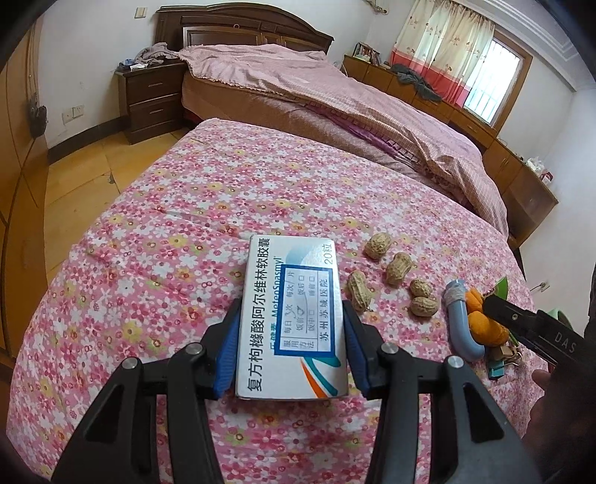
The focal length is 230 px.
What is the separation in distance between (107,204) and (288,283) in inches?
44.89

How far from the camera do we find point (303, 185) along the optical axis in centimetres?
21.4

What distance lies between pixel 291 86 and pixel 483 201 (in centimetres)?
85.5

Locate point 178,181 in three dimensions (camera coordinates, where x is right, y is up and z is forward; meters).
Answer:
(-0.102, 0.057, 0.178)

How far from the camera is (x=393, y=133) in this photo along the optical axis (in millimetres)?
648

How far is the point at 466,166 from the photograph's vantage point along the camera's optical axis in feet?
1.770

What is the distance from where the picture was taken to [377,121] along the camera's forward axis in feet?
2.179

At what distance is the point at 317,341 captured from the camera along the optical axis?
0.097m

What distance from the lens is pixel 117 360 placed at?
0.266 ft

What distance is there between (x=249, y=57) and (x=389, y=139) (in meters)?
1.209

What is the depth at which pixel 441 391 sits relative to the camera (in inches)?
2.24

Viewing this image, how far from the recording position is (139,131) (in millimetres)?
1090

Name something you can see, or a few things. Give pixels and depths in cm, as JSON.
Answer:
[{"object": "floral cloth", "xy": [148, 242], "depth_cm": 13.1}, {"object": "white med box", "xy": [294, 315], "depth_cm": 10.3}, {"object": "blue tube", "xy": [459, 324], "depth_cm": 13.4}]

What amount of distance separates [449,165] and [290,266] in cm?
69.9

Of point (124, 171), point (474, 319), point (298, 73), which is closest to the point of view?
point (474, 319)

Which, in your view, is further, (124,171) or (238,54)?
(238,54)

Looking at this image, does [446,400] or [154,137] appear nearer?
[446,400]

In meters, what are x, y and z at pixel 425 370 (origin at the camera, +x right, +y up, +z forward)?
(0.049, -0.046, 0.066)
